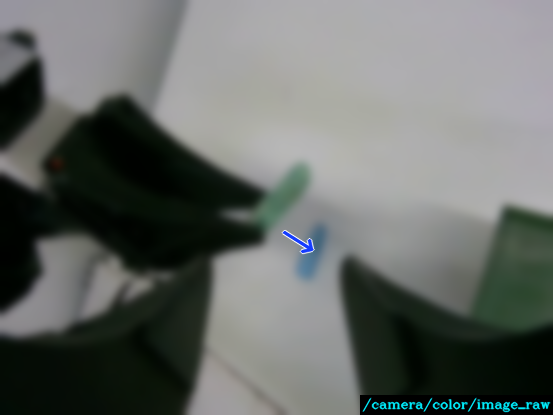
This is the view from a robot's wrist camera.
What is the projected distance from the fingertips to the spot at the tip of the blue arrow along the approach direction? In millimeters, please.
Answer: 210 mm
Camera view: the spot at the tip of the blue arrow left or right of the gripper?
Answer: right
